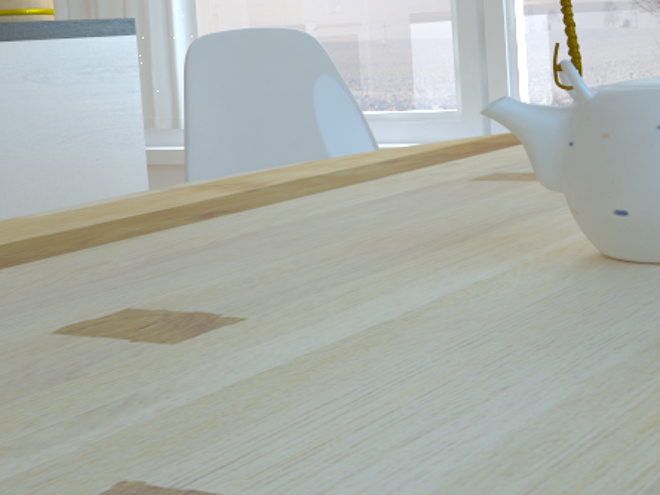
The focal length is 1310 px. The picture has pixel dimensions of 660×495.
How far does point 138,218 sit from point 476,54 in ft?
8.80

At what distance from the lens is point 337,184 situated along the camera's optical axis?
1.34m

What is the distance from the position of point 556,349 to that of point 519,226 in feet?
1.25

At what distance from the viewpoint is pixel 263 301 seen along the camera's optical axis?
770 mm

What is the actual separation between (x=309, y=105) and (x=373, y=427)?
5.59 ft

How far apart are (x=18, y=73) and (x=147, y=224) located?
1705 millimetres

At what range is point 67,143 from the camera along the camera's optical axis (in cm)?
286

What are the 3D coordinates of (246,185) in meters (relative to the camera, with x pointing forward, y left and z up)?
(1.39, 0.09, 0.07)

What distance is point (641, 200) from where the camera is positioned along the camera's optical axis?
767 millimetres

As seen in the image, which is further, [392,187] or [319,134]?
[319,134]

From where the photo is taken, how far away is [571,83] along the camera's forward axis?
2.62 feet

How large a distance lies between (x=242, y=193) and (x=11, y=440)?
0.80m

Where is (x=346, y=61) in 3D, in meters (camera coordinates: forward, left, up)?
(4.04, -0.05, 0.58)

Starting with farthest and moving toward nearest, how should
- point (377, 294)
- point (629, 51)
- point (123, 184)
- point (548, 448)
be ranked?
point (629, 51), point (123, 184), point (377, 294), point (548, 448)

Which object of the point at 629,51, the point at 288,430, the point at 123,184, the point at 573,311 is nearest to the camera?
the point at 288,430

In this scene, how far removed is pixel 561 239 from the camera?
2.98 ft

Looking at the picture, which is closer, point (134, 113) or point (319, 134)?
point (319, 134)

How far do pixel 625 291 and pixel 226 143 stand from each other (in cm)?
141

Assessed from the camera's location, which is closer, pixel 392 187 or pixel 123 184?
pixel 392 187

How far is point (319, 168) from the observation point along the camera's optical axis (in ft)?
4.99

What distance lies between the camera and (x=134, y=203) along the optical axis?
1.30 meters

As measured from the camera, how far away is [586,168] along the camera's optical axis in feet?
2.59

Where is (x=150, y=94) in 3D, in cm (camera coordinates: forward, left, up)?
(423, 58, 49)
